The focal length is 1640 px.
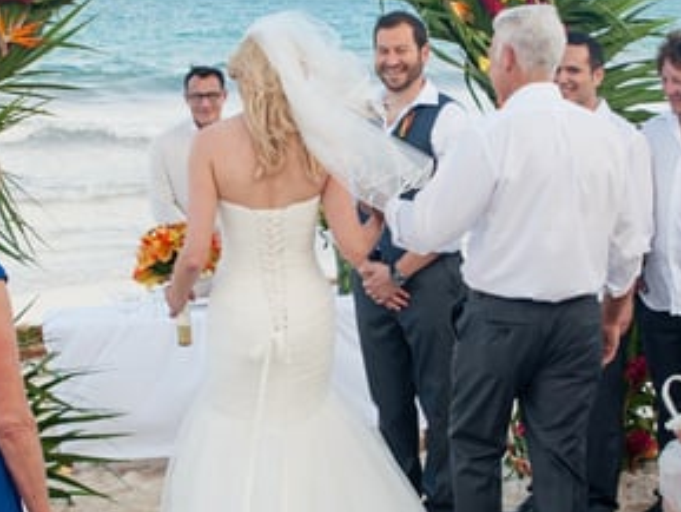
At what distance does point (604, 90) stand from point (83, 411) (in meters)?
2.76

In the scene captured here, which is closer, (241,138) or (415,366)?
(241,138)

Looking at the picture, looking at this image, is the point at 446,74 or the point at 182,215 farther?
the point at 446,74

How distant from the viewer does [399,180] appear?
5.06m

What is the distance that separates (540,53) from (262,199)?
41.7 inches

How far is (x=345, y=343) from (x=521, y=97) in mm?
3651

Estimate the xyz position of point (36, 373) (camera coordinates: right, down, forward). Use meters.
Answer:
(-1.29, 0.50, 7.05)

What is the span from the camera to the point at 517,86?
5261mm

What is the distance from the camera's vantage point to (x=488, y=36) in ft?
23.8

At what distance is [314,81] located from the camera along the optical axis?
482 centimetres

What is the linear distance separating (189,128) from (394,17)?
2.55 meters

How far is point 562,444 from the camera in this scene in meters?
5.36

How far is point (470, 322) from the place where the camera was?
17.8 feet

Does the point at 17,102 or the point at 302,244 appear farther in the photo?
the point at 17,102

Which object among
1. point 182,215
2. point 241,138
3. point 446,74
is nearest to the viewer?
point 241,138

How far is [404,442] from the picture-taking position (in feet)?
21.9

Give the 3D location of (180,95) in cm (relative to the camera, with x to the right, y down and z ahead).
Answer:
(-253, -254, 2598)

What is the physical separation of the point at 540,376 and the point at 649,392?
7.44 ft

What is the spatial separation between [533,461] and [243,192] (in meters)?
1.40

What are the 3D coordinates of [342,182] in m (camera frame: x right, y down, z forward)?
(0.01, -0.22, 4.88)

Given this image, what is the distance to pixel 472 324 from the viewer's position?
5406 millimetres

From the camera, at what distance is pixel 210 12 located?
3126 centimetres

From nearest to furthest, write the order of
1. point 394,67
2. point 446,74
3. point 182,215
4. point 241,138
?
point 241,138 < point 394,67 < point 182,215 < point 446,74
